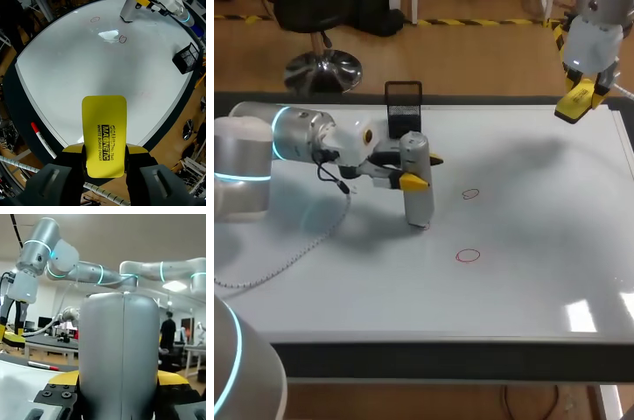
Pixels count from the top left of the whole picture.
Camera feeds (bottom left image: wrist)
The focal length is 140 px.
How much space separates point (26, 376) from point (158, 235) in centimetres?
256.5

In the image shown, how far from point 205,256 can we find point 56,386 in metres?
3.245

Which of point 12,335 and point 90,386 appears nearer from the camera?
point 90,386

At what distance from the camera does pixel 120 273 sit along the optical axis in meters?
0.691

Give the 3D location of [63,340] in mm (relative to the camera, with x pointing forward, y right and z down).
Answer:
(1802, -537, 312)

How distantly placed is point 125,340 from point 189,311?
5.387 m

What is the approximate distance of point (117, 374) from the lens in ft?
0.226

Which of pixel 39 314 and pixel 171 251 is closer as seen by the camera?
pixel 171 251

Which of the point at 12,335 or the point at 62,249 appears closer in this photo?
the point at 12,335

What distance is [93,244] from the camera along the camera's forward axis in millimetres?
2544

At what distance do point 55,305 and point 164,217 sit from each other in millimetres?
4157

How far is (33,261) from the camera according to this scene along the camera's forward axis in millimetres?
334

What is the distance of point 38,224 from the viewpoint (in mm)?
338

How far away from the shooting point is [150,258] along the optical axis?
272.5 cm

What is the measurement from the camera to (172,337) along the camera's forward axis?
302.4cm

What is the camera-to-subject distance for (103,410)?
2.70 inches

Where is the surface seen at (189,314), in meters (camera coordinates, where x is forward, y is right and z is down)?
(4.417, 3.192, -0.067)
